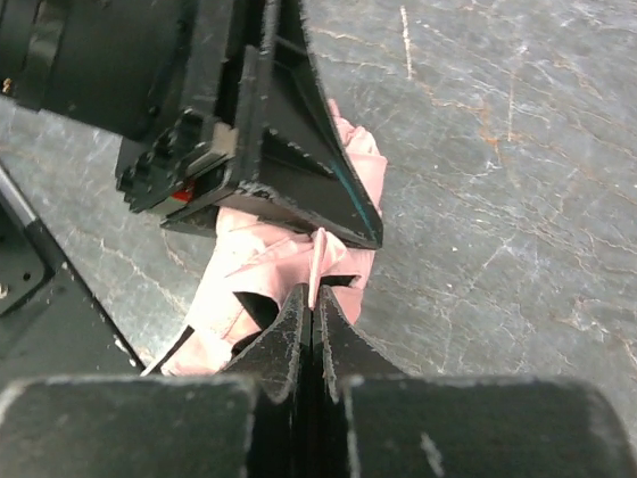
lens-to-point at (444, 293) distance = 30.5 centimetres
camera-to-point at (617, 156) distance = 31.6 centimetres
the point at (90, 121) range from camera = 14.8 centimetres
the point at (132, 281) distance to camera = 33.0 centimetres
